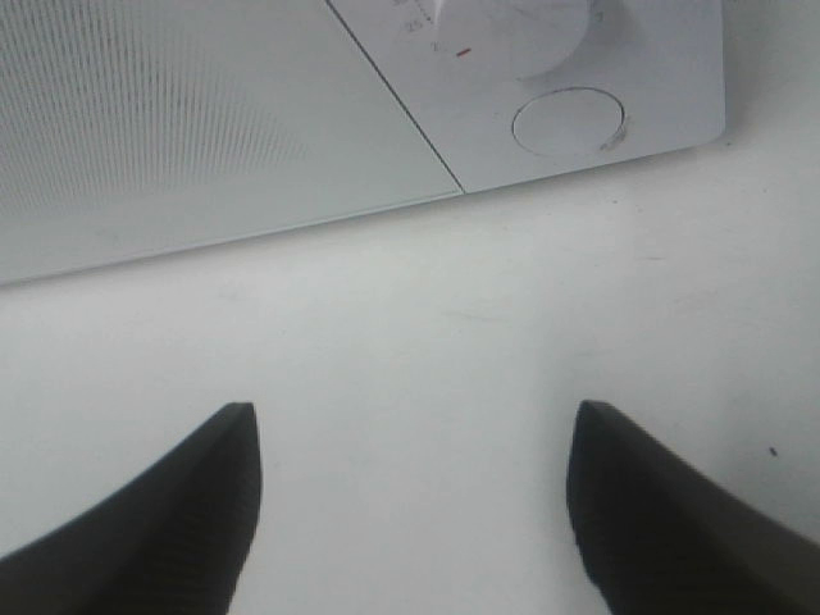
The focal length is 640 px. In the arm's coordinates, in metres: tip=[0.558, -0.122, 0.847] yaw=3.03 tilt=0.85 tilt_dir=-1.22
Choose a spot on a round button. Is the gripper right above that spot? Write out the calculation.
Round button: at (569, 122)
Spot straight below the gripper: (552, 485)
Gap right in the picture ≈ 0.025 m
Gap up in the picture ≈ 0.110 m
Picture right, in the arm's axes = (cos(yaw), sin(yaw)) = (cos(3.03), sin(3.03)) = (-0.994, 0.111)
Picture up, in the arm's axes = (-sin(yaw), cos(yaw)) = (-0.111, -0.994)
Move = gap right × picture right + gap up × picture up = 0.025 × (-0.994, 0.111) + 0.110 × (-0.111, -0.994) = (-0.037, -0.107) m
Target = tip + move = (0.558, -0.122) + (-0.037, -0.107) = (0.521, -0.229) m
Distance to move = √((-0.037)² + (-0.107)²) = 0.113 m
Lined up (within 0.02 m)? 0.113 ≥ 0.02, so no
